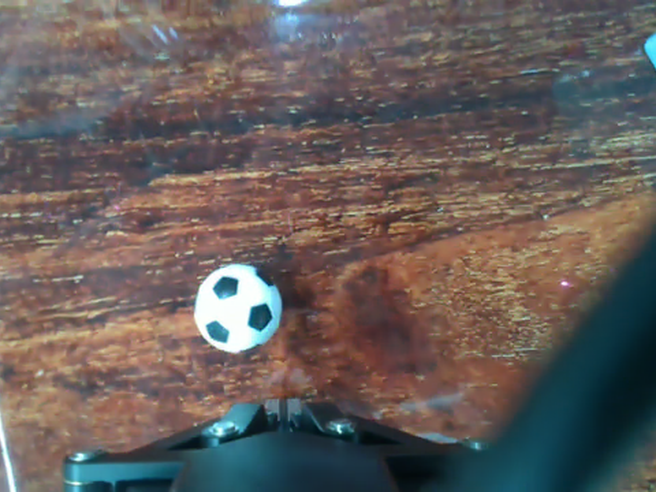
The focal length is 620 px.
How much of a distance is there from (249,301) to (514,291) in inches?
4.67

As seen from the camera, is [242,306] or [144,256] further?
[144,256]

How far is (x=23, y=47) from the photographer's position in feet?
0.854

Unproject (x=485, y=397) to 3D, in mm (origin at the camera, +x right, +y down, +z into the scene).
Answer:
(69, 66, 277)

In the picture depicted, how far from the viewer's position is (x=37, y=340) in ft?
0.869

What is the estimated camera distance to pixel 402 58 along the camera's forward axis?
0.885 feet

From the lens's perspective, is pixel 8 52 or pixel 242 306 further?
pixel 8 52

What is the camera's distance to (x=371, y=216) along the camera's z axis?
0.272 m

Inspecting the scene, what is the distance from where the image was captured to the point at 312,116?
269 millimetres

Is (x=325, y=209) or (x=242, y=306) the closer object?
(x=242, y=306)

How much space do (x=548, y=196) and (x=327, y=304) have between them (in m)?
0.107

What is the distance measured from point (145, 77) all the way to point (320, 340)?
0.138 metres

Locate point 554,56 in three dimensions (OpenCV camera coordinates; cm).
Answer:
(9.8, -8.2, 27.3)

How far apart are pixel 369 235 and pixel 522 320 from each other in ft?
0.251

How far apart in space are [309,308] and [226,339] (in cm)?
4.8

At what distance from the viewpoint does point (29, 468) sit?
26.7cm

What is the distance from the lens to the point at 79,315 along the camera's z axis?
26.6cm

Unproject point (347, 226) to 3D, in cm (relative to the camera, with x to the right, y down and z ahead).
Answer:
(0.9, -0.9, 27.1)

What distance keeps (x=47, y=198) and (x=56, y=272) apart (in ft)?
0.106

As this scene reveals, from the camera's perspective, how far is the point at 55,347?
266mm

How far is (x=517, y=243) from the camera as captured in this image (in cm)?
27.5
